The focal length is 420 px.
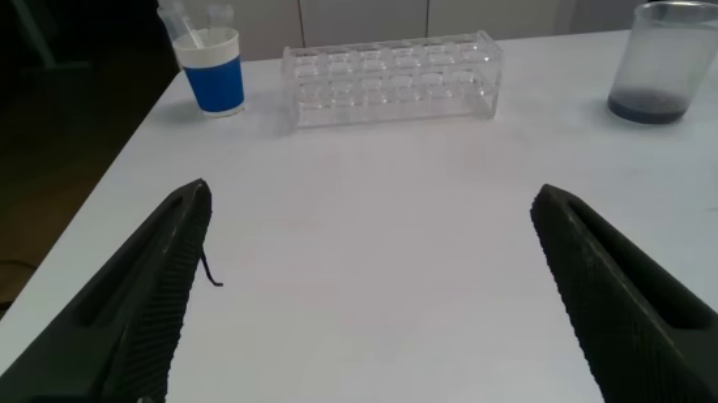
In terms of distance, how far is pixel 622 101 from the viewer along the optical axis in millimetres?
473

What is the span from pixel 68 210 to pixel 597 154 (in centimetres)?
192.4

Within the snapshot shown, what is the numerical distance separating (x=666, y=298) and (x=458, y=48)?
0.448 m

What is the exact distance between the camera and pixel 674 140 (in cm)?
44.4

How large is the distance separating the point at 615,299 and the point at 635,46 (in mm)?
455

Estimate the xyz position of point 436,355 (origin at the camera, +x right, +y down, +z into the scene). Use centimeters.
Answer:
(4.9, 9.8, 26.9)

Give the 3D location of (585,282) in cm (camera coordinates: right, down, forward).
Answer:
(5.0, 1.8, 9.6)

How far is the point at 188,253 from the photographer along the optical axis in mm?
97

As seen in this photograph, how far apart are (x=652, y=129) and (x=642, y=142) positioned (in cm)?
3.0

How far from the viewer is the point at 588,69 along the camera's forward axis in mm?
586

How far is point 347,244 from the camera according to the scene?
34.8cm

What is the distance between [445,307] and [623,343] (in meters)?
0.220

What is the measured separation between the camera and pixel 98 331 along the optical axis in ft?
0.223

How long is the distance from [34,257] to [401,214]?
1672 millimetres

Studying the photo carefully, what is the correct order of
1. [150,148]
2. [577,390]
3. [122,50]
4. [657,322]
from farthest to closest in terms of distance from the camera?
[122,50] → [150,148] → [577,390] → [657,322]

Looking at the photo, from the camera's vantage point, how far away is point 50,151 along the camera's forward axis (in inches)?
81.37

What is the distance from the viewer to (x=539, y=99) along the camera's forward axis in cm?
52.6

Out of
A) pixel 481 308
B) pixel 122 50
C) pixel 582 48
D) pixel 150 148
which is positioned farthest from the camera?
pixel 122 50

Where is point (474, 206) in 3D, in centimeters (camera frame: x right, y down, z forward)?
(10.0, 0.5, 37.7)

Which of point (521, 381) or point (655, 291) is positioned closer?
point (655, 291)

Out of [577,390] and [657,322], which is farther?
[577,390]

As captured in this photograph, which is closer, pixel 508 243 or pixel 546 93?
pixel 508 243

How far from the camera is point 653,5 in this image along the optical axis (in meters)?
0.449
